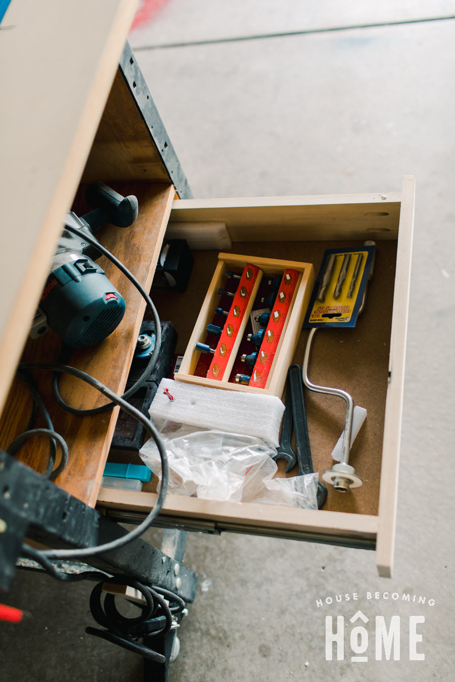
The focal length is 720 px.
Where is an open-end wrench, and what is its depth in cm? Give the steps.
Pixel: (303, 430)
Edge pixels: (290, 366), (318, 508)
Size in the image = sqrt((318 - 290)**2 + (508 - 366)**2) = 145 px
Actual size ~ 23.8 cm
Distance = focal length * actual size / size in the image = 720 * 23.8 / 145 = 118.2 cm
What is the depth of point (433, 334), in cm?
166.9
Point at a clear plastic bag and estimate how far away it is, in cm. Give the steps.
Pixel: (226, 468)
Edge pixels: (144, 444), (314, 494)
Size in the image = sqrt((314 - 144)**2 + (494 - 444)**2) = 177 px
Actual size ~ 27.9 cm
Distance = focal length * actual size / size in the image = 720 * 27.9 / 177 = 113.5 cm
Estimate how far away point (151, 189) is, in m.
1.322
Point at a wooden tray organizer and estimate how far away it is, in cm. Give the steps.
Pixel: (235, 352)
Edge pixels: (207, 385), (291, 261)
Size in the image = sqrt((291 - 207)**2 + (385 - 261)**2) = 150 px
Actual size ~ 26.2 cm
Distance = focal length * actual size / size in the image = 720 * 26.2 / 150 = 125.8 cm
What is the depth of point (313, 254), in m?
1.342
